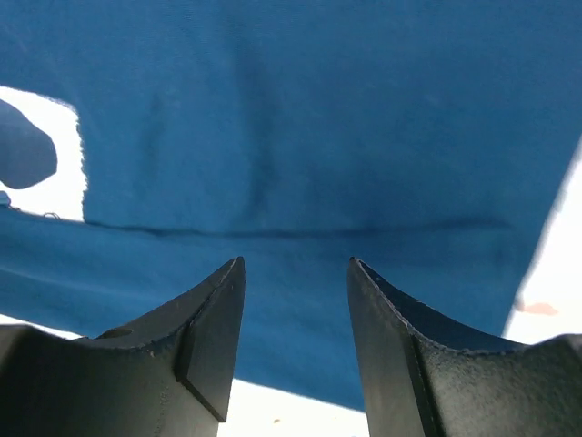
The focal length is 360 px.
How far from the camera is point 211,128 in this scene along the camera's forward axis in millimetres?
190

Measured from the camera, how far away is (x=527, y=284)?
177mm

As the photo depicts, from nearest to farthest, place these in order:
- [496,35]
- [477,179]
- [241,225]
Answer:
[496,35]
[477,179]
[241,225]

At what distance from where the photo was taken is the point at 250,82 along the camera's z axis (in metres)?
0.176

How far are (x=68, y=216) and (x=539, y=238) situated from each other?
0.914 ft

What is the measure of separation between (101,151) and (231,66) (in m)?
0.100

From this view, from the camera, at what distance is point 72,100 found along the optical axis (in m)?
0.207

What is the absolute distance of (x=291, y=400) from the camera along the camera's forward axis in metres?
0.247

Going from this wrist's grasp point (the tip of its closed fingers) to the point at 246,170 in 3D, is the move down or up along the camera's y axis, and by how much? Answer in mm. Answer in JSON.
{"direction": "up", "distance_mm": 47}

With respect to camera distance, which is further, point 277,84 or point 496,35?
point 277,84

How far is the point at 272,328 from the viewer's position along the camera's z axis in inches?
8.84

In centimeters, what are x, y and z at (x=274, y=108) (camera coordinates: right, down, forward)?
(-1.2, -5.7, 17.8)

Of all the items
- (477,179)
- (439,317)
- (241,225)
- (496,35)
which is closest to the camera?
(439,317)

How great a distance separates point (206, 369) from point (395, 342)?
0.047 m

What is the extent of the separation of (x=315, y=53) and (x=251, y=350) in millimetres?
181

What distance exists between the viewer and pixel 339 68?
6.47 inches

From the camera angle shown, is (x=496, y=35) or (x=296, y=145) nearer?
(x=496, y=35)

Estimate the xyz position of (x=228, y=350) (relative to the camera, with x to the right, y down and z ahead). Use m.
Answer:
(-0.023, 0.041, 0.116)

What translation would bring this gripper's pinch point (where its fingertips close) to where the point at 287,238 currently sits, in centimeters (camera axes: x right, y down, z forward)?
(-0.4, -1.0, 5.0)

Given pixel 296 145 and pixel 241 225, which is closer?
pixel 296 145

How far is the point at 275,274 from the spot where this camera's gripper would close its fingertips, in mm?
60

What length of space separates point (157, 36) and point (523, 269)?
0.216 meters

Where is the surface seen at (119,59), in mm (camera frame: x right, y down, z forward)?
(-96, -88, 190)

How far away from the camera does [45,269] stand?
26.0 cm

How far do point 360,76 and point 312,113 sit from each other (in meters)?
0.028

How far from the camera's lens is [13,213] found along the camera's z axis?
25.0 centimetres

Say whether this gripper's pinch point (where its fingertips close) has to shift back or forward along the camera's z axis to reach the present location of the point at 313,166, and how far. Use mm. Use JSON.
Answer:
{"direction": "forward", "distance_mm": 34}
